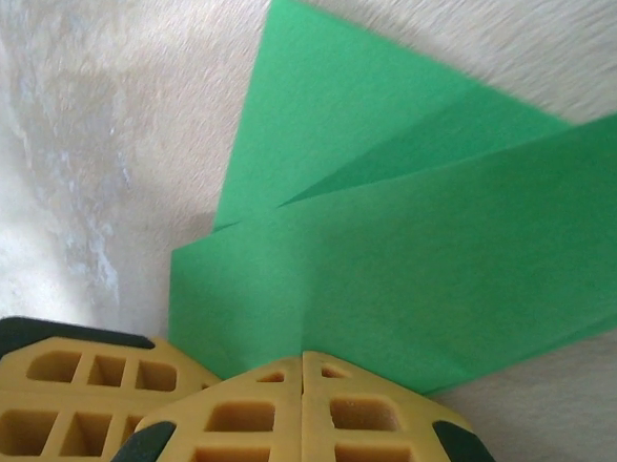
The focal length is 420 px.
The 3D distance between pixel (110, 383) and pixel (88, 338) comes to 14 millimeters.
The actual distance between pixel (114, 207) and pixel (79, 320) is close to 72 millimeters.
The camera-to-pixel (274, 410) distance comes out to 70 millimeters.
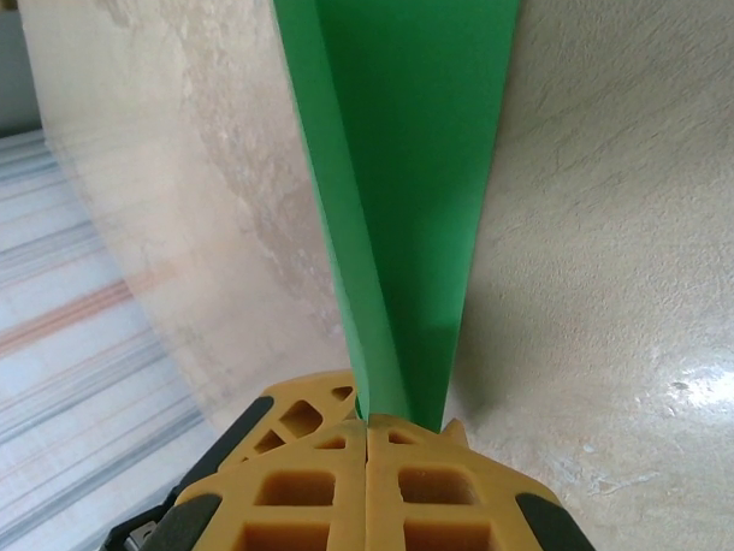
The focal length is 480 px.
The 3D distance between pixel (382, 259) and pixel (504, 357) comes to 54 millimeters.
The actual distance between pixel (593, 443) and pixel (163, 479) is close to 687 millimeters.
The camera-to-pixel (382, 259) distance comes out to 162 millimeters.
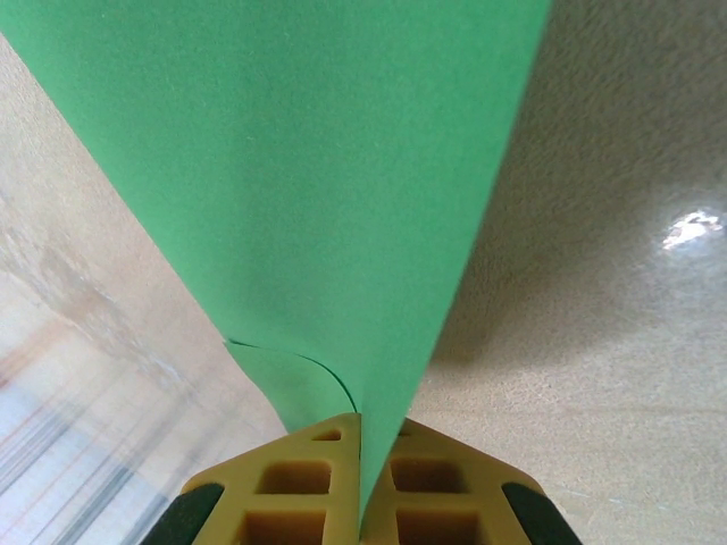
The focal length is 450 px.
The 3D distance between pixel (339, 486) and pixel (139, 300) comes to 121 millimeters.
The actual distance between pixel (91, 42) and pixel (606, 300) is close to 92 millimeters.
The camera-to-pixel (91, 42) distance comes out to 75 millimeters.
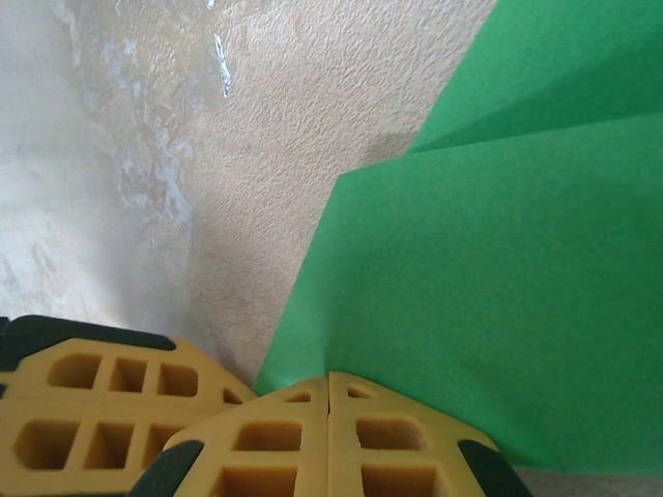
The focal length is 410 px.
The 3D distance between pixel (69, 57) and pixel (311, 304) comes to 115 millimeters.
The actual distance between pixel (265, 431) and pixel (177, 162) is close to 72 millimeters.
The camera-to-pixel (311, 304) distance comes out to 87 millimeters.
